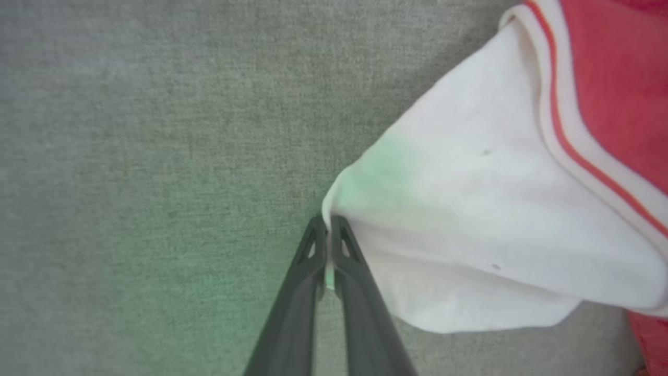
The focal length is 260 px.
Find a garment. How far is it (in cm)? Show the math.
Position in the image: (502, 200)
Edge pixels: (495, 36), (495, 329)
Size in pixels = 329 - 36 = 293 px
Physical size ≈ 12.1 cm
Distance from the camera = focal length · physical size / size in pixels = 260 · 12.1 / 293 = 10.7 cm
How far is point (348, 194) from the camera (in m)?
0.094
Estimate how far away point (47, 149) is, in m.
0.083
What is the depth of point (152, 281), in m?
0.096
